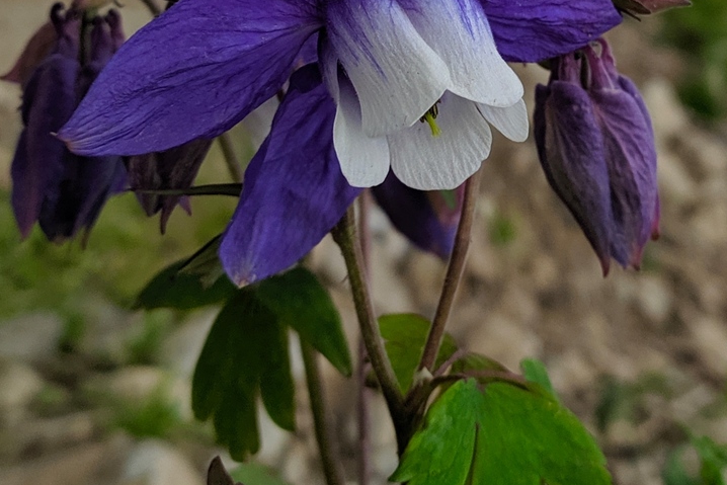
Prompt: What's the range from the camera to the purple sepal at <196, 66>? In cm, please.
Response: It's about 13.6 centimeters away.

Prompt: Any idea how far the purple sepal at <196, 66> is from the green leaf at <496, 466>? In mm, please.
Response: Close to 57 millimeters.

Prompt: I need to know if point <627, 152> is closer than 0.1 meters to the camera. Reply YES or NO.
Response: NO.

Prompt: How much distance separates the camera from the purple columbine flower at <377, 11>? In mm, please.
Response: It's about 141 millimeters away.

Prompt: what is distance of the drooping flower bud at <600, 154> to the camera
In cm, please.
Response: The camera is 15.9 centimeters from the drooping flower bud at <600, 154>.

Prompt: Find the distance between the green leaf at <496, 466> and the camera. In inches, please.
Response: I'd say 6.1 inches.

